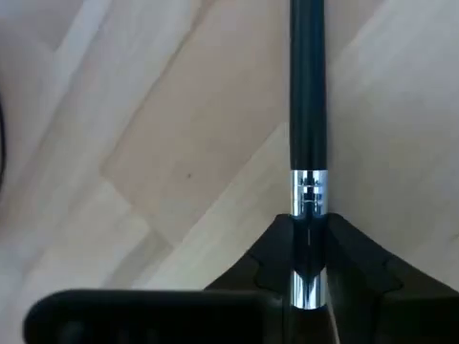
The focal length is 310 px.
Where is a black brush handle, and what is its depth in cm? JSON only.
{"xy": [308, 60], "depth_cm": 10.0}
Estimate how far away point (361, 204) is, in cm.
10.4
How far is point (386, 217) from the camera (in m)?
0.102
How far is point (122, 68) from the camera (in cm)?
12.0
